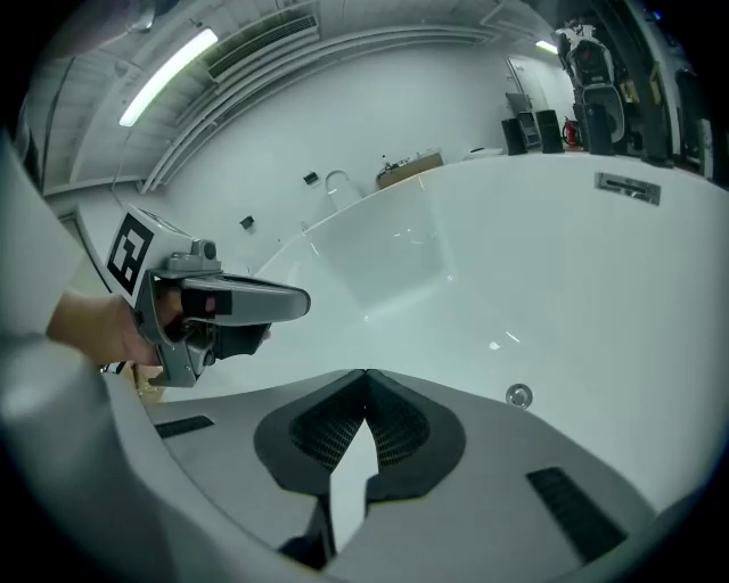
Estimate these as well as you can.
Q: Which is at less depth: the spot at 337,204 or the spot at 387,290?
A: The spot at 387,290.
Q: What's the depth to the spot at 311,167?
A: 6.9 feet.
Q: What's the depth of the spot at 395,148 in this frame?
A: 7.0 feet.
Q: Distance, the spot at 327,187 to the spot at 395,148?
A: 3.9 feet.
Q: So how far away from us is the spot at 264,297 in this picture?
A: 0.5 feet.
Q: Depth of the spot at 327,187 from the viewer?
A: 6.9 feet.
Q: The spot at 337,204 from the spot at 311,167, distance?
A: 2.3 feet.
Q: So how far away from us is the spot at 409,136 in this picture?
A: 6.7 feet.
